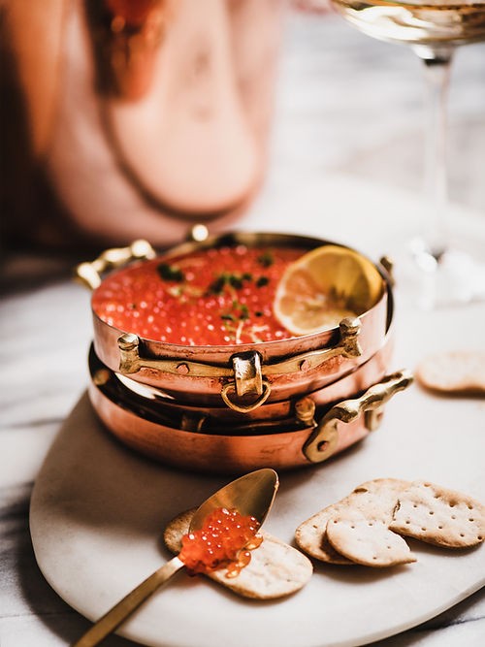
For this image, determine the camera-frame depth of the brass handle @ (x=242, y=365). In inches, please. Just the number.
18.3
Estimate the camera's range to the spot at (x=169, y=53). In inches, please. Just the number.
24.9
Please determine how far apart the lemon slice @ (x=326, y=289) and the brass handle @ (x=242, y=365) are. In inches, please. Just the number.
4.1
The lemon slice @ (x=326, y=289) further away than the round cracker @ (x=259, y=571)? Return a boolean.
True
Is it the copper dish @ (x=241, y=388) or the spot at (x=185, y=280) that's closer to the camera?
copper dish @ (x=241, y=388)
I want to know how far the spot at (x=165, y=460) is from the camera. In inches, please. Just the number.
20.2
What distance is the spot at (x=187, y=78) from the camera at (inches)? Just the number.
25.5
